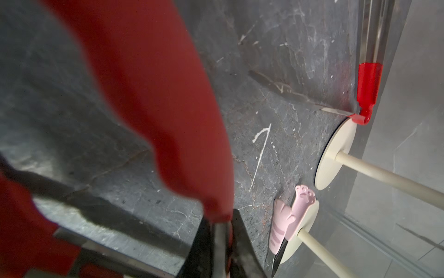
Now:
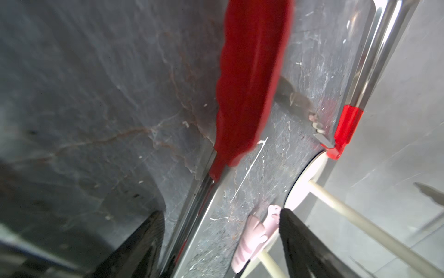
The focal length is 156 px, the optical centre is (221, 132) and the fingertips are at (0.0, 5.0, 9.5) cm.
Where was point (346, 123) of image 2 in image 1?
[367, 82]
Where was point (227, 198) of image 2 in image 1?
[245, 188]
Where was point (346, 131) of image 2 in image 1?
[369, 91]
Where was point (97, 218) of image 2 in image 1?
[133, 224]
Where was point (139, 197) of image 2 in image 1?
[161, 202]
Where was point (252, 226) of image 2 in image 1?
[279, 209]
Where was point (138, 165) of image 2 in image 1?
[153, 178]
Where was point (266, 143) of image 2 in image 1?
[270, 129]
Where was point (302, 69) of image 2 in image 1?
[290, 48]
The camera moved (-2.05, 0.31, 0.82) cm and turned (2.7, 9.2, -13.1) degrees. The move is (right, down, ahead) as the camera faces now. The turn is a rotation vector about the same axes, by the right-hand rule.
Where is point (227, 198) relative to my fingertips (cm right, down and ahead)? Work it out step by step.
In image 1: (245, 188)
Lens distortion: small
Without the rotation = (245, 188) rotated by (-2.7, -9.2, 13.1) degrees = (206, 197)
Disparity in x = 206 - 227 = -21 px
Pixels from centre = 206 - 221 = -15 px
Depth = (focal length * move right - pixels from centre * move ahead) / disparity = (156 * (-2.05) - (-15) * 0.82) / (-21) = (-319.8 - (-12.3)) / (-21) = -307.5 / (-21) = 14.6 cm
Right of the camera: about 0.6 cm
Down from the camera: about 5.8 cm
From the fingertips = (right, down, depth) - fingertips = (0.6, 5.8, 14.6) - (0.0, 5.0, 9.5) = (0.6, 0.8, 5.1) cm
Would the fingertips close on that exact spot? no
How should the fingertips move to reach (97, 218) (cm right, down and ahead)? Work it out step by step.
In image 1: (133, 224)
Lens distortion: small, but non-square pixels can throw off triangulation
Depth: about 7.6 cm
Right of the camera: about -6.1 cm
Down from the camera: about 3.9 cm
From the fingertips = (right, down, depth) - fingertips = (-6.1, 3.9, 7.6) - (0.0, 5.0, 9.5) = (-6.1, -1.1, -1.9) cm
Would the fingertips close on that exact spot? no
